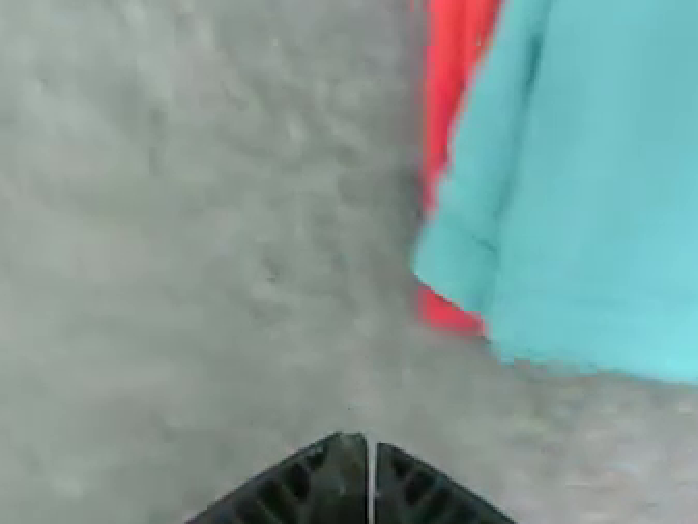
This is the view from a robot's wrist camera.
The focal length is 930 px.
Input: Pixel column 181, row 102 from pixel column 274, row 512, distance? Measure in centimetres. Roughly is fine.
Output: 16 cm.
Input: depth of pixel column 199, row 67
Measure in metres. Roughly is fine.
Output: 0.26 m.
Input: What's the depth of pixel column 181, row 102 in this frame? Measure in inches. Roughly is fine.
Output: 10 in.
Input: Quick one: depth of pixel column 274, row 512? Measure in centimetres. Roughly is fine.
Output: 12 cm.
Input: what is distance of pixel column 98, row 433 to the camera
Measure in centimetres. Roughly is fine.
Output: 26 cm.
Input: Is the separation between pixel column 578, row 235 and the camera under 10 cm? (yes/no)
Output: No.
